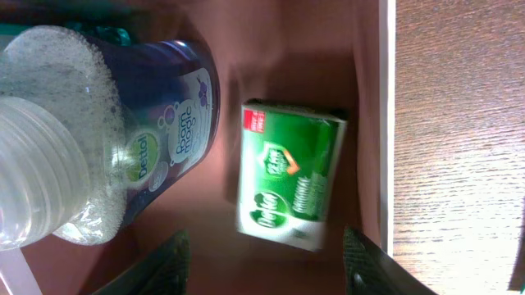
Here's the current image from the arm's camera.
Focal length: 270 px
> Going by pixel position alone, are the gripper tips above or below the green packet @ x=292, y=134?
below
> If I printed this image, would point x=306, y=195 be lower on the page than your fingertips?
no
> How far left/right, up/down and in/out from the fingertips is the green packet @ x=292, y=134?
1.6 cm right; 1.9 cm up; 5.6 cm forward
